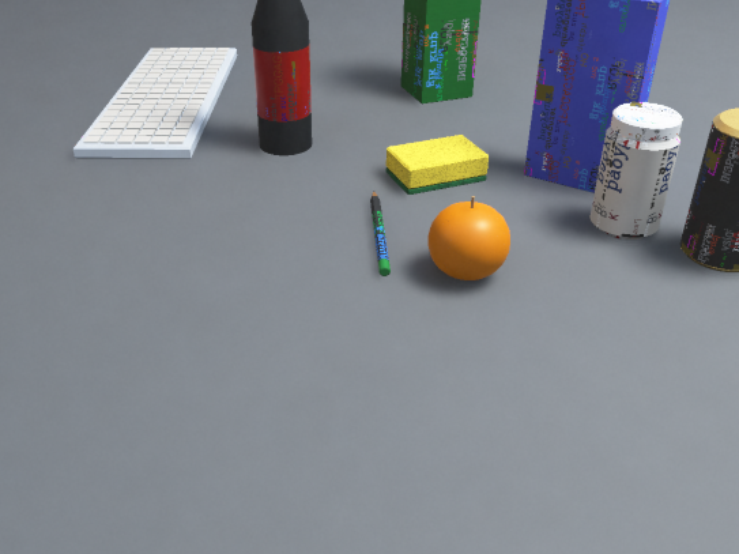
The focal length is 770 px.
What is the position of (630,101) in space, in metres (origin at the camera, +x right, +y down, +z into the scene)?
(0.238, -0.161, 0.722)

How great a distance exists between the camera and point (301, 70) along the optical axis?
0.809 m

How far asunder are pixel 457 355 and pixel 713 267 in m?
0.251

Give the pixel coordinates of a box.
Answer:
[441,12]

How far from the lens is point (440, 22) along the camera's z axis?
3.063ft

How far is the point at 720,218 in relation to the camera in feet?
2.105

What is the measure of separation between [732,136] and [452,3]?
425mm

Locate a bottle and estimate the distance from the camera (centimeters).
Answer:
(281, 51), 78.7 centimeters

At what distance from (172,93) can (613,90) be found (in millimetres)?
535

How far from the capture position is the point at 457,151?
79.4cm

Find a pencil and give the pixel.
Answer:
(380,236)

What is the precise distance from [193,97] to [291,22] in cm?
22.8

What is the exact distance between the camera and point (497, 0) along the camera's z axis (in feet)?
4.637

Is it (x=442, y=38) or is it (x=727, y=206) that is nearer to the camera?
(x=727, y=206)

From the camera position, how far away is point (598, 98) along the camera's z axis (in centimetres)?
73.6

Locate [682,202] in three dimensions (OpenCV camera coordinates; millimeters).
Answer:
(303, -73, 770)

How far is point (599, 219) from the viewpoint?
27.93 inches

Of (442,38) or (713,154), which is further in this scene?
(442,38)

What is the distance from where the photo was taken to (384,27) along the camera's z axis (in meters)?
1.268

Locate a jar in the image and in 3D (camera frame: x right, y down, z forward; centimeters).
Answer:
(636,170), at (22.4, -9.0, 66.6)
